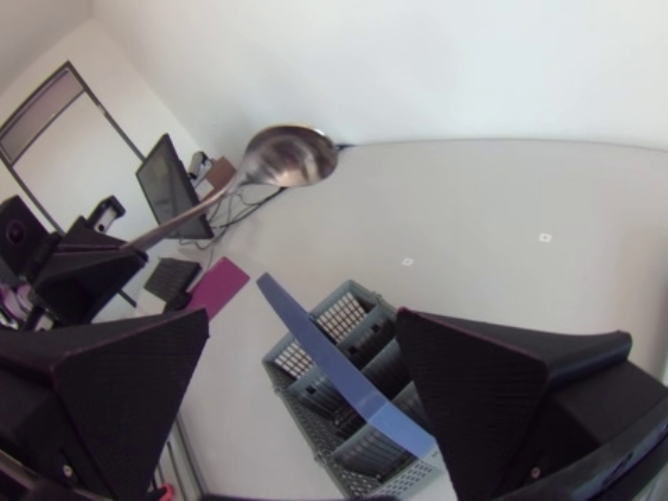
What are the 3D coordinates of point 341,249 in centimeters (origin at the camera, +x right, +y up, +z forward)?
(1.6, 0.1, 65.8)

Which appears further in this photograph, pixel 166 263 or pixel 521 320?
pixel 166 263

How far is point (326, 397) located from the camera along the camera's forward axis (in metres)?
0.340

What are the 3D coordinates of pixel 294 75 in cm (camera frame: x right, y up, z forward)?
(-12.6, 59.4, 95.5)

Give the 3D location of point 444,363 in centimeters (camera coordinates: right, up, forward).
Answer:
(2.9, -3.0, 7.6)

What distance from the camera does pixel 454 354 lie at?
71mm

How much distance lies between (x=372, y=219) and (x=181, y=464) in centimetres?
60.4

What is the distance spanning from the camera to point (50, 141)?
5.842ft

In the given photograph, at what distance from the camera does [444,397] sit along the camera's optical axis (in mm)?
76

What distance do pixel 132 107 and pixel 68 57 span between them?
89.4cm

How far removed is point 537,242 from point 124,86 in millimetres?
3029

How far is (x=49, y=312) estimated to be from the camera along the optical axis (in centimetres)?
13.2

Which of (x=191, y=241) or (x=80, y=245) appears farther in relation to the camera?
(x=191, y=241)

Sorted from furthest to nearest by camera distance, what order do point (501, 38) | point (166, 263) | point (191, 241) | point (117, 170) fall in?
point (117, 170)
point (191, 241)
point (166, 263)
point (501, 38)

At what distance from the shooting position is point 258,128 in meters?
1.484

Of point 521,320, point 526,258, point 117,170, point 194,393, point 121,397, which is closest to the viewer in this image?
point 121,397

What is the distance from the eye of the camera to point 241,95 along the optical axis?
1315mm

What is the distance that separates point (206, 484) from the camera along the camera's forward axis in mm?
372

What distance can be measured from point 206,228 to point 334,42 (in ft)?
2.276

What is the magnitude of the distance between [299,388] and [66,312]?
250 millimetres

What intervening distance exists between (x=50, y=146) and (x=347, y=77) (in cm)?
267.9

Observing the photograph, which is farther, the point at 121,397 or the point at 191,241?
the point at 191,241

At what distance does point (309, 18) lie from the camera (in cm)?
69.4
